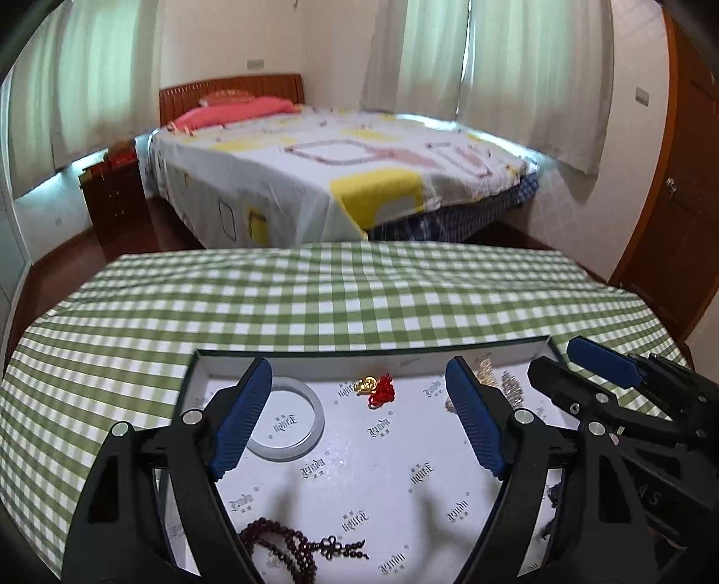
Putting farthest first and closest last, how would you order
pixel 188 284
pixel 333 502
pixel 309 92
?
1. pixel 309 92
2. pixel 188 284
3. pixel 333 502

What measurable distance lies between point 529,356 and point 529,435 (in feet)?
0.721

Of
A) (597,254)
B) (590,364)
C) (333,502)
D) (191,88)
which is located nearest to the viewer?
(590,364)

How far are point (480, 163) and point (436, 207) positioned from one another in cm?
52.4

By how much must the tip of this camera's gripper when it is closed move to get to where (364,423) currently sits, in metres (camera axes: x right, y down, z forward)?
(0.004, 0.068, 0.066)

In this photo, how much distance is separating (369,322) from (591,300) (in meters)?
0.373

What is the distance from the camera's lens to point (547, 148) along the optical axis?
3.640ft

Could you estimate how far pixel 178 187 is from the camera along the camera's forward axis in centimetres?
97.7

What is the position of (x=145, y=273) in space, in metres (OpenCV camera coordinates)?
(-0.341, -0.026, 0.342)

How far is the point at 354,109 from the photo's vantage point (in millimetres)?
1920

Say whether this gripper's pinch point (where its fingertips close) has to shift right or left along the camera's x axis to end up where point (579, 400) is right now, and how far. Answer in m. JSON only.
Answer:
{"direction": "right", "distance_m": 0.097}

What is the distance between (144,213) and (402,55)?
6.732 ft

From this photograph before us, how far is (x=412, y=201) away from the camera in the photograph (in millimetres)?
507

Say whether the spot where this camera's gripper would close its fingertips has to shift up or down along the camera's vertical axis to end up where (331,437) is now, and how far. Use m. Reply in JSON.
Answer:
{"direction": "down", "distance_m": 0.075}

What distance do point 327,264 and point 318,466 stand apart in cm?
25.9

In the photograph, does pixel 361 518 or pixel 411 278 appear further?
pixel 411 278

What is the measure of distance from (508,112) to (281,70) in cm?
206.5

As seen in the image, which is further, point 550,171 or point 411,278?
point 550,171

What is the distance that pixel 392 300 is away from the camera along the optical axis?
297 millimetres

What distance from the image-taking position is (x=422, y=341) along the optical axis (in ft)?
0.875

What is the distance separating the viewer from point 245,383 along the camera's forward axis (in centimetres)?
9.2

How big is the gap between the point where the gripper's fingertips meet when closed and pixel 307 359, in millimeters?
88

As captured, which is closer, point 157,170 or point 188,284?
point 188,284

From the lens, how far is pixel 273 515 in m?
0.133

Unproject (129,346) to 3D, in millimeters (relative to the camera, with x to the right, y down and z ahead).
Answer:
(-254, 62, 221)

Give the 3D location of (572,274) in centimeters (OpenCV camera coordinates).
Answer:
(41.8, -3.1, 42.7)

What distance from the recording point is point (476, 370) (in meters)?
0.229
